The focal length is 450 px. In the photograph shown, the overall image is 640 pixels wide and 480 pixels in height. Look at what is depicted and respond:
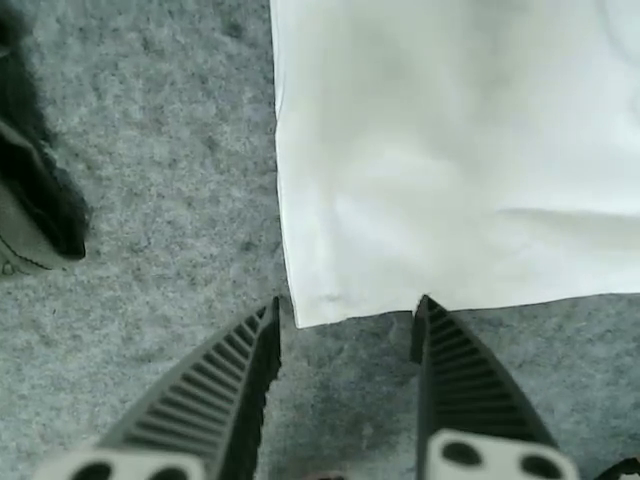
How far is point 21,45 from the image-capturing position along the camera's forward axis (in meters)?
0.128

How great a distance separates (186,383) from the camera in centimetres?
9.5

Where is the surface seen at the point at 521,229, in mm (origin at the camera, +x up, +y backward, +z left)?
(3, -149, -69)

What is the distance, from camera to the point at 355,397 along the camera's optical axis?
20.4 centimetres

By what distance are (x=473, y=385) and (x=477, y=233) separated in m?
0.069

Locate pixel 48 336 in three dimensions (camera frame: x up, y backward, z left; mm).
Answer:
(-39, -181, 105)

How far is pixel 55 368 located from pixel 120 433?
0.131 metres

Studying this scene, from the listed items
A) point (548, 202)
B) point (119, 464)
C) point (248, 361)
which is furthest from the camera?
point (548, 202)

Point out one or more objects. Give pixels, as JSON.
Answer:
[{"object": "cloth", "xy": [301, 313]}]

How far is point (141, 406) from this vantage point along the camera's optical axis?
89mm

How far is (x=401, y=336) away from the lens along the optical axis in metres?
0.181

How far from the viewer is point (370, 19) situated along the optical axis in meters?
0.118

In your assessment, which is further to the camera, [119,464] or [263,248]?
[263,248]

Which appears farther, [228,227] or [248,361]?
[228,227]

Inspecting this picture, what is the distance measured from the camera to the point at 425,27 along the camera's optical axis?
11.9 cm

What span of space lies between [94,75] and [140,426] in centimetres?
10.1

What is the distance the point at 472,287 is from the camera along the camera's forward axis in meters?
0.161

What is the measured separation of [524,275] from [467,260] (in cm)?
2.3
